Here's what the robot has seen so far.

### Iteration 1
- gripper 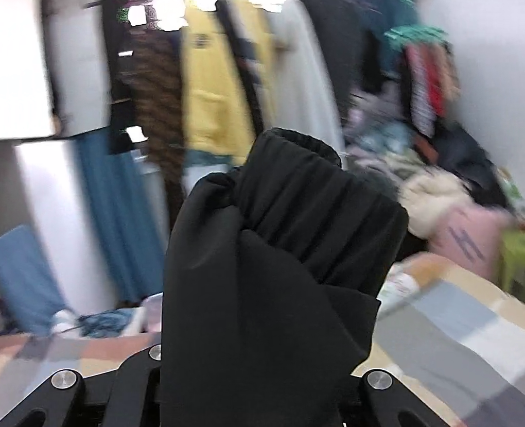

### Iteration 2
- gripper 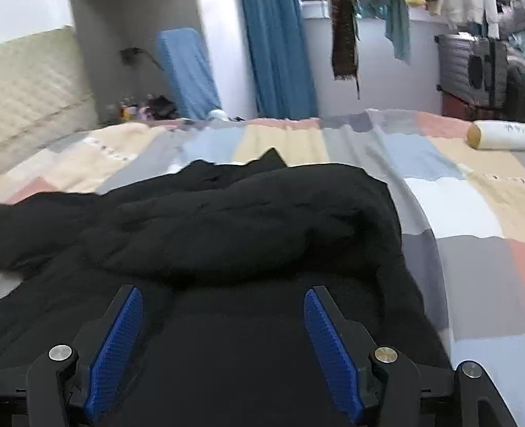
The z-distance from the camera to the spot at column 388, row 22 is 1.42m.
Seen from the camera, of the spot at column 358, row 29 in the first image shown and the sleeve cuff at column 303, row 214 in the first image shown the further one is the spot at column 358, row 29 in the first image shown.
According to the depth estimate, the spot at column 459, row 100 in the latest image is 1.61m from the camera.
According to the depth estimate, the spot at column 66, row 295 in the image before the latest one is 1.26m from the camera.
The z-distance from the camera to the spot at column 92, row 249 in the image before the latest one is 1.77m.
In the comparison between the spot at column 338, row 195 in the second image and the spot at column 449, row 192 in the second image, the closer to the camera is the spot at column 338, row 195 in the second image.
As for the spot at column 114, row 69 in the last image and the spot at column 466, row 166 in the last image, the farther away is the spot at column 114, row 69 in the last image.
